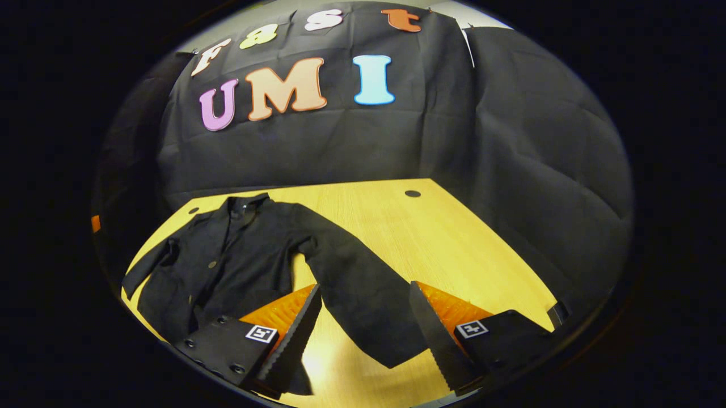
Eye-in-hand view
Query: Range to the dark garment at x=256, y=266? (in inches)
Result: 11.5 in
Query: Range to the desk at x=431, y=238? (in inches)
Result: 14.4 in
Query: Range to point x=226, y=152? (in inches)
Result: 25.9 in
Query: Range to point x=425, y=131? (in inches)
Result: 25.1 in
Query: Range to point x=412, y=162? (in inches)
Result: 28.1 in
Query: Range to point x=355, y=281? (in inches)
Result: 11.0 in
